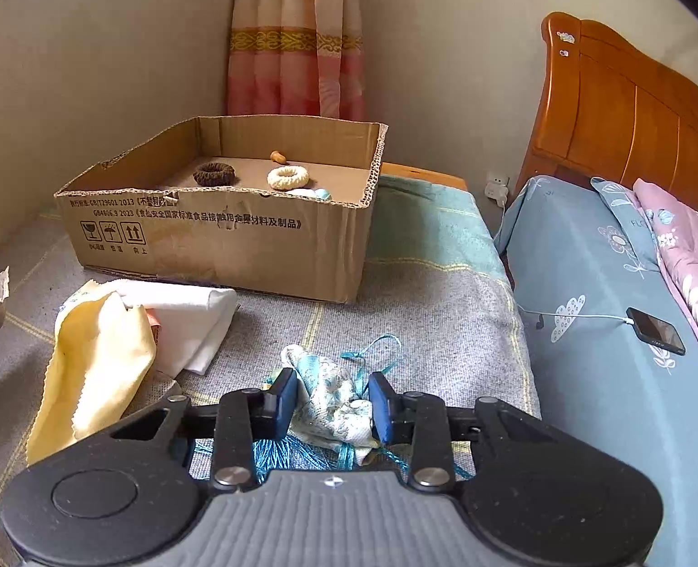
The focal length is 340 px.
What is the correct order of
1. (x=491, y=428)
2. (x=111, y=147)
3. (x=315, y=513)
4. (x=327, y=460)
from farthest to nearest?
(x=111, y=147) → (x=327, y=460) → (x=491, y=428) → (x=315, y=513)

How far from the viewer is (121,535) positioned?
3.2 cm

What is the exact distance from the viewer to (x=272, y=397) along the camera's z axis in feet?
0.323

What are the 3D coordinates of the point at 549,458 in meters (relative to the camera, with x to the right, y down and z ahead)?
(0.043, 0.036, 0.055)

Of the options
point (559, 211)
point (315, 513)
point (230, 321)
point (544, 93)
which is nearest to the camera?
point (315, 513)

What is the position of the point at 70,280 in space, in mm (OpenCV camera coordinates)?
(-247, -6, 226)

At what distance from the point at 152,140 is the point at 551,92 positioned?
1.068 m

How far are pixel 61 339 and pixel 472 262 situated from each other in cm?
31.3

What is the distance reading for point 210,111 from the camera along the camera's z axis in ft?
2.335

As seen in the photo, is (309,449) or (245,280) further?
(245,280)

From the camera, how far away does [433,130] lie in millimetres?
1109

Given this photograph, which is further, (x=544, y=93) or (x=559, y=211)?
(x=544, y=93)

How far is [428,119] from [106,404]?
122.5 centimetres

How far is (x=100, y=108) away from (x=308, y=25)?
1.724ft

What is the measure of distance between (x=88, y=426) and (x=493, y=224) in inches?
54.66

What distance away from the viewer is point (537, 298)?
2.514 ft

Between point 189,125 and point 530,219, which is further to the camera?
point 530,219

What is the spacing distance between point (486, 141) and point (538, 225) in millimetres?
437

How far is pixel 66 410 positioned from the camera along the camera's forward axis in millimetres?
129

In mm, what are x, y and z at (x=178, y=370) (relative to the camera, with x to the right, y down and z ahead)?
(-98, 50, 174)

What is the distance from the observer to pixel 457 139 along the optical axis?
1113mm

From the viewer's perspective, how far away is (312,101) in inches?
30.30

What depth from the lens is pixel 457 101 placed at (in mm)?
1025
